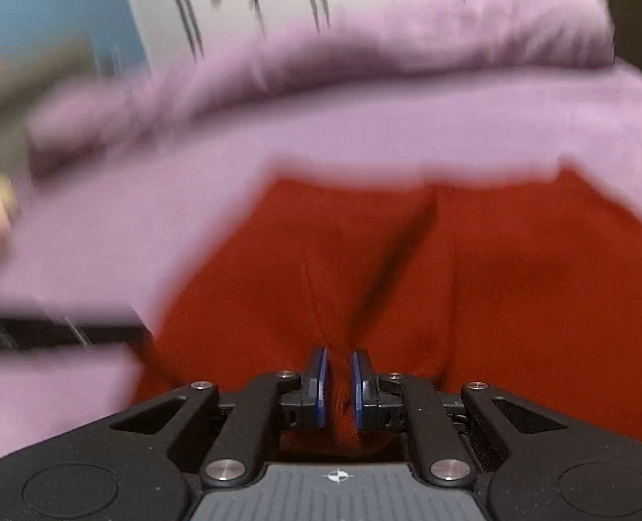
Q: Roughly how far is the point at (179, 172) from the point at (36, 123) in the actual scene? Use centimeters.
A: ~70.6 cm
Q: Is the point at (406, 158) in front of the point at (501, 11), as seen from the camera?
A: Yes.
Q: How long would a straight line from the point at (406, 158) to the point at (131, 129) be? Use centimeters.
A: About 73.5 cm apart.
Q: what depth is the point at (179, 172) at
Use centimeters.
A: The camera is 57.9 cm from the point at (179, 172).
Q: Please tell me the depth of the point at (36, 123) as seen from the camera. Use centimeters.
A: It's about 83.2 cm away.
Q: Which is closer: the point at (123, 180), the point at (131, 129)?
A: The point at (123, 180) sits closer.
